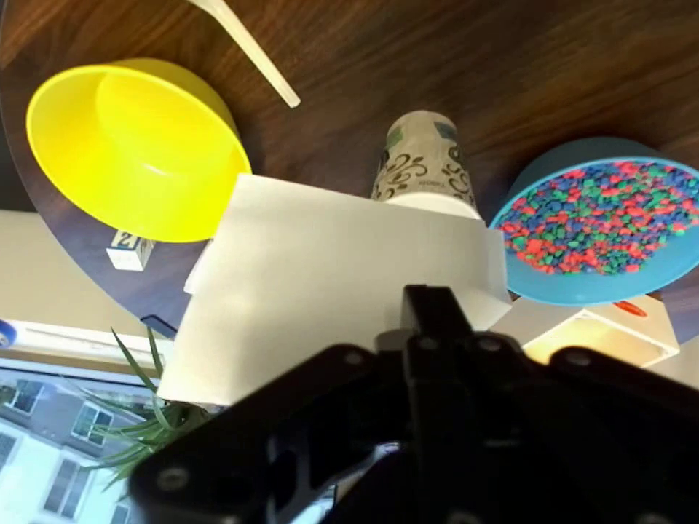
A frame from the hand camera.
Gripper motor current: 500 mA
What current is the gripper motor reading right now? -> 500 mA
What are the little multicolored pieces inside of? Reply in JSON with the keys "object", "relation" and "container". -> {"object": "multicolored pieces", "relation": "in", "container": "blue bowl"}
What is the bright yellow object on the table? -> A bowl
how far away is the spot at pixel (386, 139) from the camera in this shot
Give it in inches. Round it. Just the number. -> 18
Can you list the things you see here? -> Two bowls, colorful pebbles, patterned paper cup, white sheets, small lettered block, white utensil, plant, open box, table, window, black gripper
